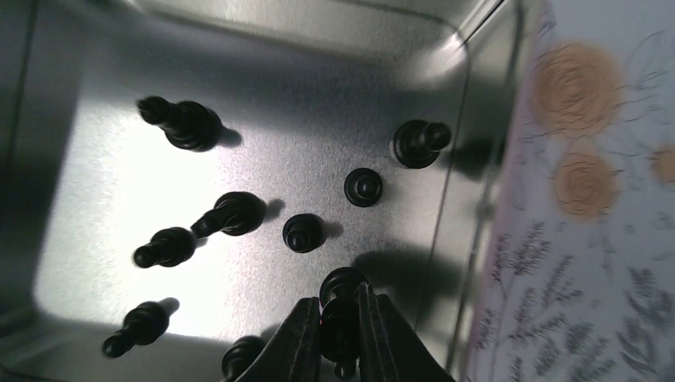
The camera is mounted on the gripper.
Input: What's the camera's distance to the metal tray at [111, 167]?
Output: Roughly 142 millimeters.
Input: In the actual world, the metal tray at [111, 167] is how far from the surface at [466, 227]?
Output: Best guess: 152 millimeters.
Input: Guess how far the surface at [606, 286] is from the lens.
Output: Around 149 millimeters.
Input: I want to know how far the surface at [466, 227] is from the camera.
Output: Estimated at 145 millimeters.
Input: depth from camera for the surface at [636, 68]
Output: Close to 146 millimeters.
